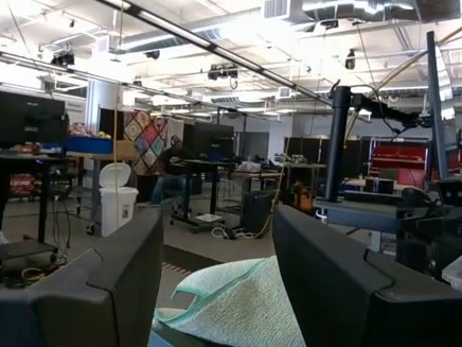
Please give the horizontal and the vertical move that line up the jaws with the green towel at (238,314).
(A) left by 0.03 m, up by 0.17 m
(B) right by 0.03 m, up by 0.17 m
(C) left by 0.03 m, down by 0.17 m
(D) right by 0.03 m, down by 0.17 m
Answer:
D
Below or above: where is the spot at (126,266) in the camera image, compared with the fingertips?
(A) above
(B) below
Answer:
B
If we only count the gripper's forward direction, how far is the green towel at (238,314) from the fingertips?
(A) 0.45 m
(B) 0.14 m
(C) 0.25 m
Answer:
B
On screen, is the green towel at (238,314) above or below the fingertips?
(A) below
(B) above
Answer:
A
